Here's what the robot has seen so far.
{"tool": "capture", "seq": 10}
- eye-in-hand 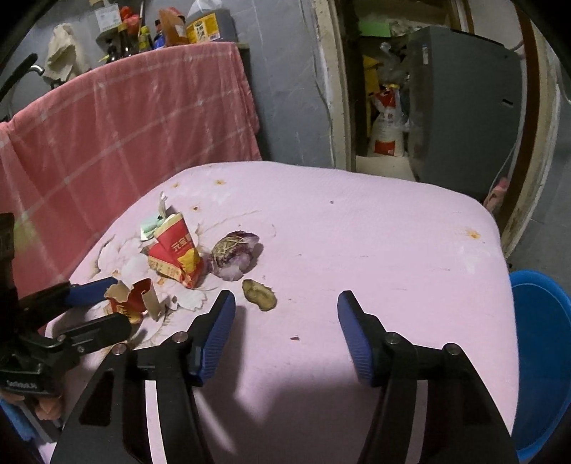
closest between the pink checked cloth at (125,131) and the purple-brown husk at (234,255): The purple-brown husk.
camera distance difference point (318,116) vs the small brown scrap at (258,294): 42.3 centimeters.
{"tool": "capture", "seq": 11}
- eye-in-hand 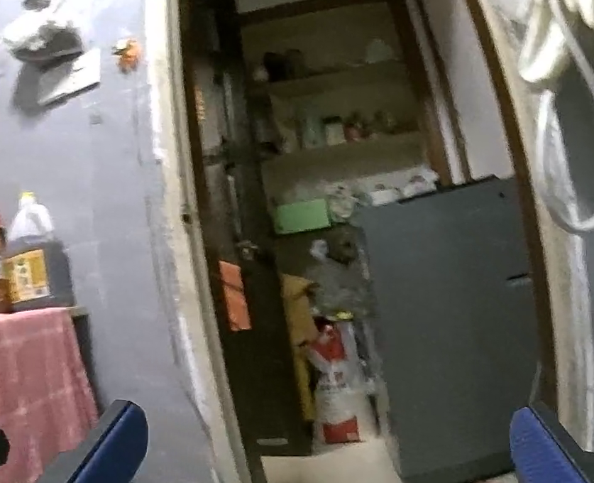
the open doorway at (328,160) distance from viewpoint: 205.7 centimeters.
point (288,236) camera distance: 186.7 centimeters.
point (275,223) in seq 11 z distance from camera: 190.0 centimeters.
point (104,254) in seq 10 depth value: 19.0 centimeters.
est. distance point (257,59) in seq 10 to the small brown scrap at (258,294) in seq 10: 64.7 centimeters.
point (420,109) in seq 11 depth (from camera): 192.4 centimeters.
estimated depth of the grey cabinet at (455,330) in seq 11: 107.0 centimeters.
